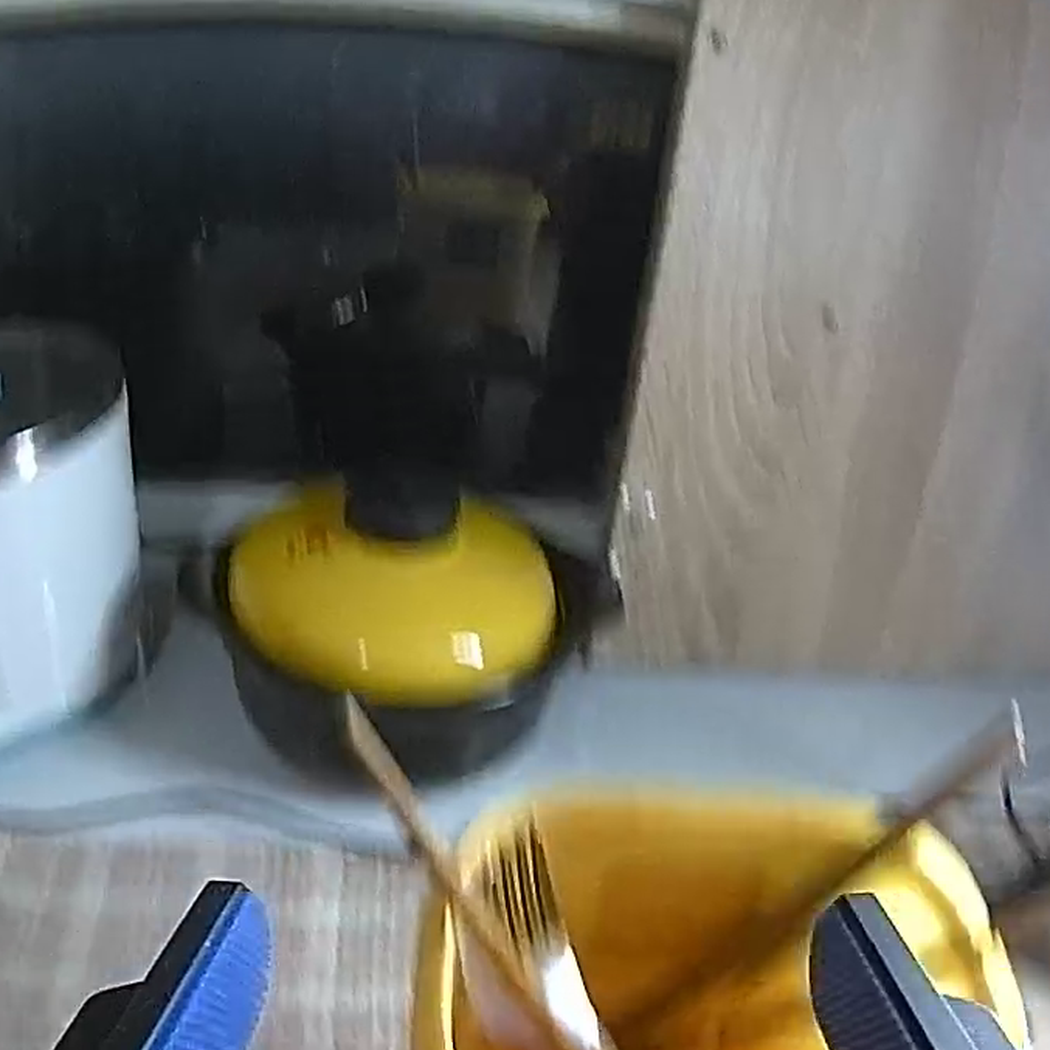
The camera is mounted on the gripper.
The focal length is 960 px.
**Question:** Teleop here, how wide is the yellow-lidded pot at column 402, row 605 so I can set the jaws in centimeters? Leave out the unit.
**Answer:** 8.2

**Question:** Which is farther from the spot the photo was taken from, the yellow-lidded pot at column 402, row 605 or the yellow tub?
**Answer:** yellow-lidded pot

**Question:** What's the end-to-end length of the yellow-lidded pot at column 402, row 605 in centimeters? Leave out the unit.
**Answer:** 14.3

